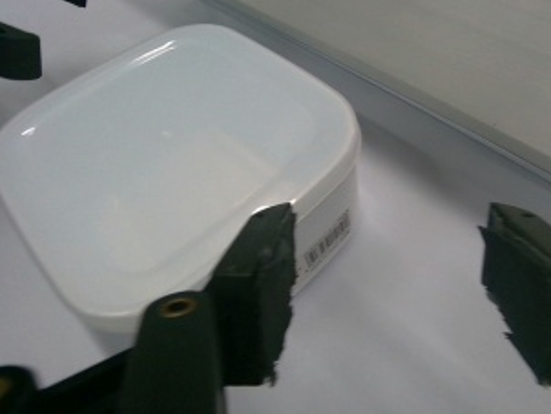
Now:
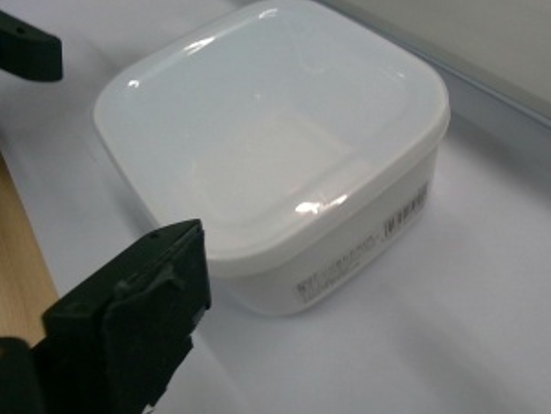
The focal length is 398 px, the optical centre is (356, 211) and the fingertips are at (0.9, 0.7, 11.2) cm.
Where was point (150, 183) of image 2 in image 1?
[50, 241]
